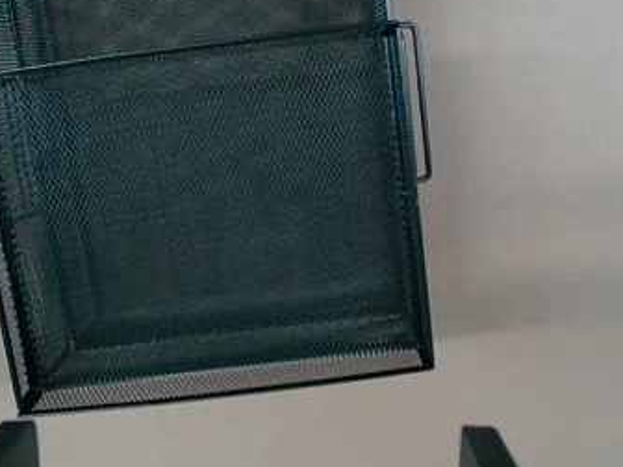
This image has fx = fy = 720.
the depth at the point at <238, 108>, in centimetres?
52.7 cm or so.

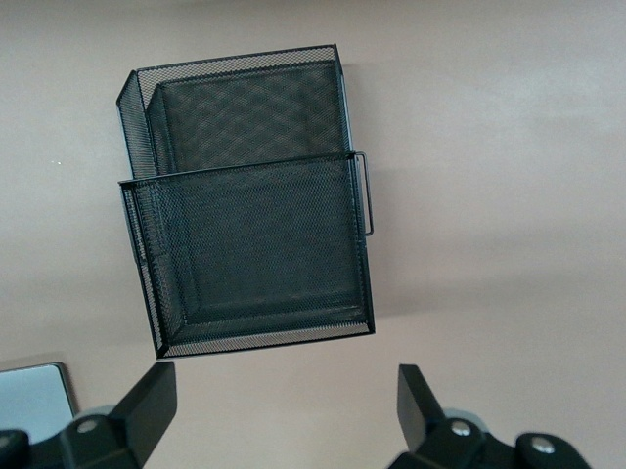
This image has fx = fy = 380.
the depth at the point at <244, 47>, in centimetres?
51.0 cm or so.

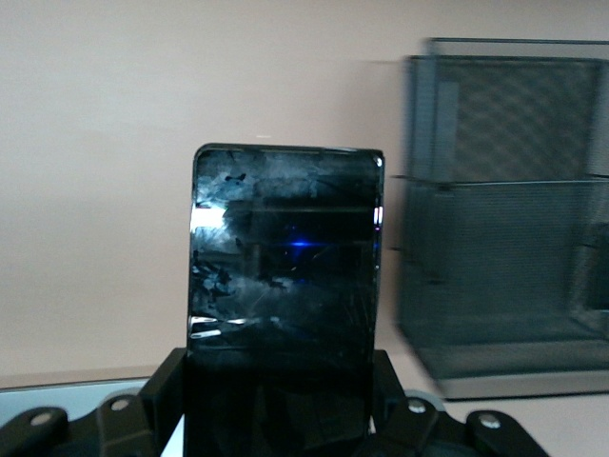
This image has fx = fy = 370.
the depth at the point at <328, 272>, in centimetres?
14.0 cm or so.

